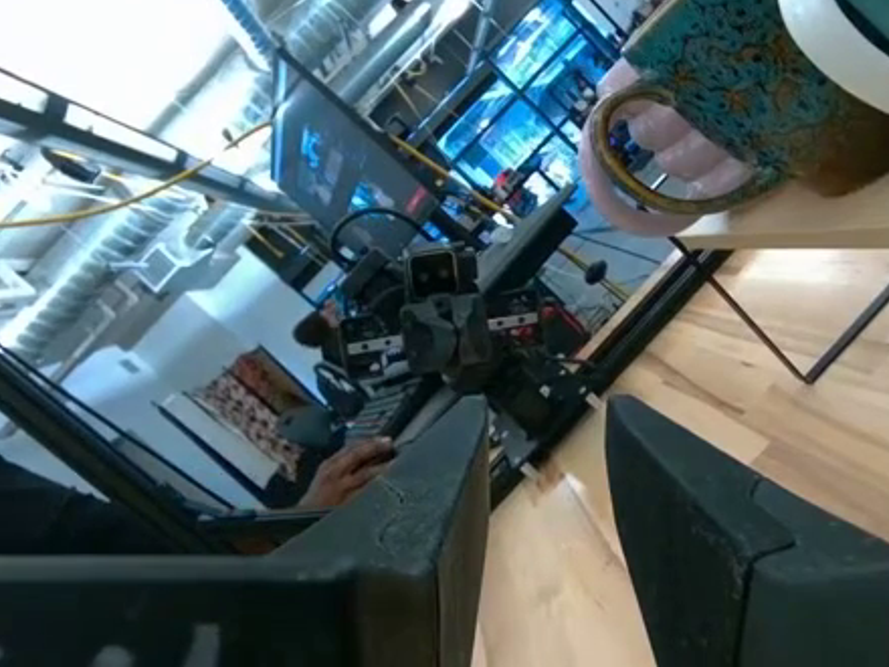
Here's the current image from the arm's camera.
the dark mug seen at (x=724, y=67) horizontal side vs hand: right
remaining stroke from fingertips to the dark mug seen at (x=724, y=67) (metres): 0.17
